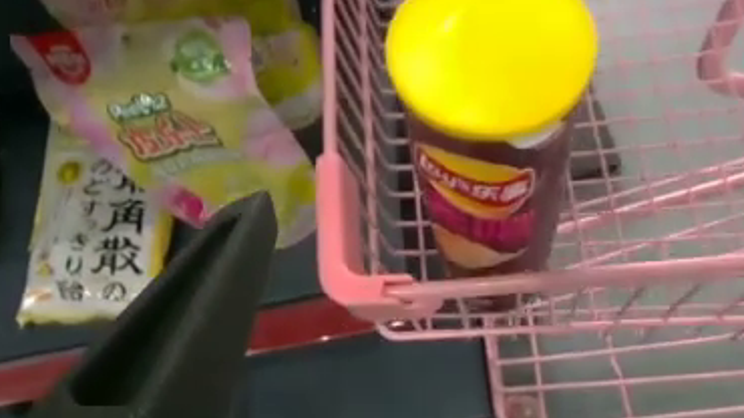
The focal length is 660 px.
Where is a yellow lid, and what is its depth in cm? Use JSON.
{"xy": [491, 33], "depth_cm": 22.0}
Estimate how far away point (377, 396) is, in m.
0.900
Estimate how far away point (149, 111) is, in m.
0.435
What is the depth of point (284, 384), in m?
0.932
